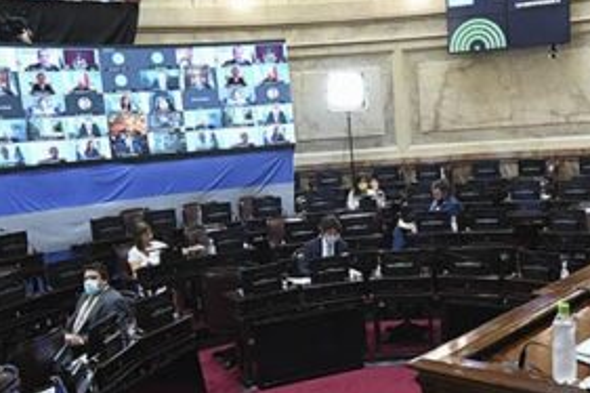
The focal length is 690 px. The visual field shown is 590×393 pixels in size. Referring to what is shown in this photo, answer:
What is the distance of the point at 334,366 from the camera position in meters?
6.44

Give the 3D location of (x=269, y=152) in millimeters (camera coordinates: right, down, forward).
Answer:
(-421, -794, 13124)

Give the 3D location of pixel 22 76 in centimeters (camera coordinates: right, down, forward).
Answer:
(-402, -175, 1096)

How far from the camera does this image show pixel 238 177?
1287 cm

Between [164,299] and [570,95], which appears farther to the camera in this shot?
[570,95]

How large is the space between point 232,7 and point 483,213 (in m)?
8.00

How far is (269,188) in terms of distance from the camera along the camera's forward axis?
43.0ft

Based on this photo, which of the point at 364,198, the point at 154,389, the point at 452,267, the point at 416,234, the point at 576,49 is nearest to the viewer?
the point at 154,389

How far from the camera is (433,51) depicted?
14.5 meters

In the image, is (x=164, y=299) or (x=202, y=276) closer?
(x=164, y=299)

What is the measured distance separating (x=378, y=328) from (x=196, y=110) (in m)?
6.74

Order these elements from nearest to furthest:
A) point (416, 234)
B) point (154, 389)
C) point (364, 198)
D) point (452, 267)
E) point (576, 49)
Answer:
point (154, 389) < point (452, 267) < point (416, 234) < point (364, 198) < point (576, 49)

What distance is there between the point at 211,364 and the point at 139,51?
6.76 metres

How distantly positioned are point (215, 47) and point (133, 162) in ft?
8.42

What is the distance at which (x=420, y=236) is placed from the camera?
783 centimetres

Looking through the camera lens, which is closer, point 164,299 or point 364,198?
point 164,299

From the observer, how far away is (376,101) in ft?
48.6

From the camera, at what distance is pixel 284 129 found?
43.5 feet

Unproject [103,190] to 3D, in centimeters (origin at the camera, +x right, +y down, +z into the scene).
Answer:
(-307, -7, 1170)

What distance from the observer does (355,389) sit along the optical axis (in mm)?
6000

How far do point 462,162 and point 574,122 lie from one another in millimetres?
2289

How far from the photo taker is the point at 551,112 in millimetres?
13539

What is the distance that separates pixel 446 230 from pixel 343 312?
2105 millimetres
